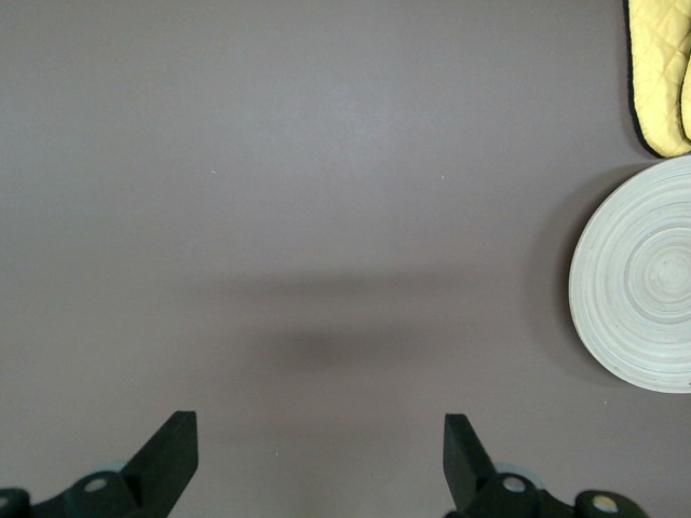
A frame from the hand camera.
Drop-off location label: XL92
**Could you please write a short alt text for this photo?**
A robot gripper's two black fingers reach over a mostly bare grey surface, with a round white ridged item and a quilted yellow item at the right edge.

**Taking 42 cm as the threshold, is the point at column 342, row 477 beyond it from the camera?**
Yes

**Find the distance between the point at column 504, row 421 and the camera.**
Around 57.4 cm

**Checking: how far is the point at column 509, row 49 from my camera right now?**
Around 49.3 cm

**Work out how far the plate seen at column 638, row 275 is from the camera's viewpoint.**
Around 52.6 cm

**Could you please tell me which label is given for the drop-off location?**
The drop-off location is labelled XL92.

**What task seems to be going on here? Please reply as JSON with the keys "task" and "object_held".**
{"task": "unclear; the gripper is open above a mostly empty surface", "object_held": null}

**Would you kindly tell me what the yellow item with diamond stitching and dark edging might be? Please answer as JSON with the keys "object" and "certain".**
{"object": "quilted fabric item, possibly an oven mitt", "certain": false}

